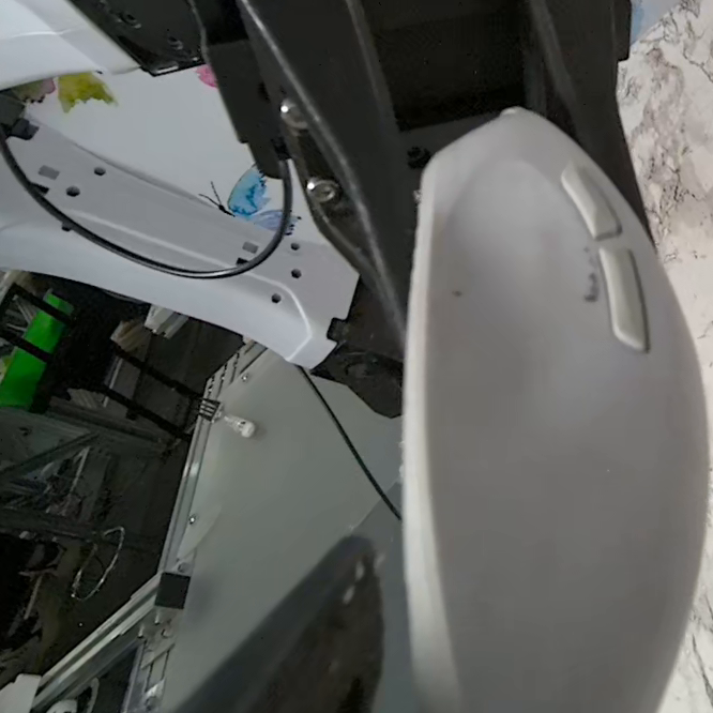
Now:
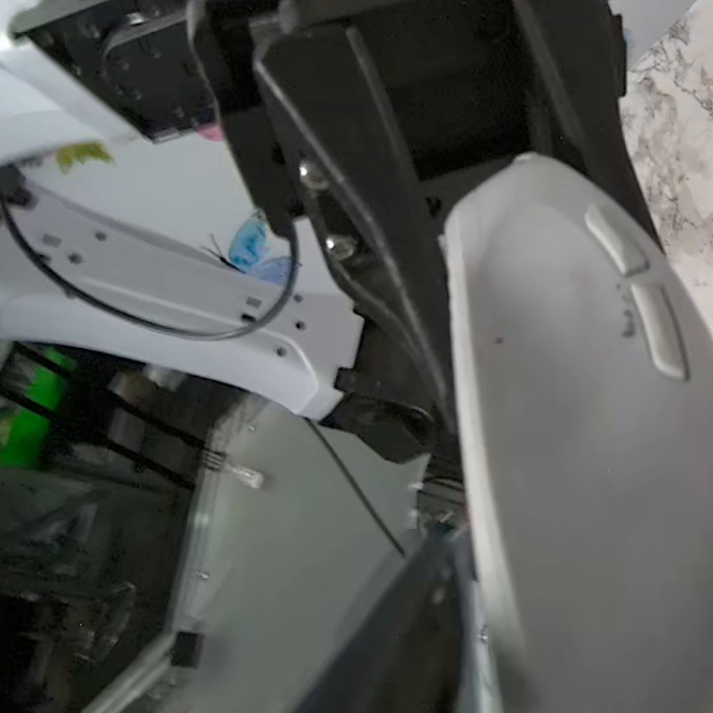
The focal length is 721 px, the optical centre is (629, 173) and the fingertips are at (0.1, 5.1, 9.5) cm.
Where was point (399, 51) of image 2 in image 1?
out of view
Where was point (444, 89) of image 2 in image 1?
[439, 36]
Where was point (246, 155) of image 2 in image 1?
[234, 92]
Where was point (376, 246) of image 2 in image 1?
[350, 190]
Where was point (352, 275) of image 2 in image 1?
[332, 220]
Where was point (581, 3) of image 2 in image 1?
out of view
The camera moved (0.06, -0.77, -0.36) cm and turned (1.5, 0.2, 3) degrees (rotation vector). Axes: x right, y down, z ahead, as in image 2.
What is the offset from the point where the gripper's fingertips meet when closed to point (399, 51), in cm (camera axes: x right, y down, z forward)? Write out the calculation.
Match in image 1: out of view, so can't triangulate
Depth by eye ≈ 15.7 cm
Right of the camera ≈ -5.0 cm
Down from the camera ≈ -2.5 cm
Offset = (right, down, depth) - fingertips = (-5.0, -2.5, 15.7) - (0.1, 5.1, 9.5) = (-5.1, -7.6, 6.2) cm
Between the fingers? no
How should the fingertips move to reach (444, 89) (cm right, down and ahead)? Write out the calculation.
Match in image 1: (439, 36)
Lens distortion: small, but non-square pixels can throw off triangulation
Depth by eye ≈ 16.3 cm
Right of the camera = (x - centre x) · depth / focal length = (444 - 629) · 16.3 / 721 = -4.2 cm
Down from the camera = (y - centre y) · depth / focal length = (89 - 173) · 16.3 / 721 = -1.9 cm
Offset = (right, down, depth) - fingertips = (-4.2, -1.9, 16.3) - (0.1, 5.1, 9.5) = (-4.3, -7.0, 6.8) cm
Between the fingers? no
